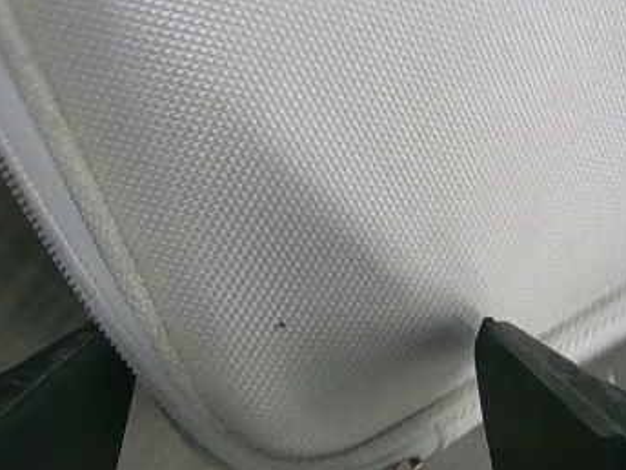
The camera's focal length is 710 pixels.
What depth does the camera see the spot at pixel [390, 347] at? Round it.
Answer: Approximately 14 centimetres.
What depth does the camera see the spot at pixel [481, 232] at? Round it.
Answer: Approximately 15 centimetres.
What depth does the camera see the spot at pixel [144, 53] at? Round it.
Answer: Approximately 12 centimetres.
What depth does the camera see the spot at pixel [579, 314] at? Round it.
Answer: Approximately 16 centimetres.
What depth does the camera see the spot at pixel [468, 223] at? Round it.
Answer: Approximately 14 centimetres.
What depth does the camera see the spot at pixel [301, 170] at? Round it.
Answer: Approximately 13 centimetres.
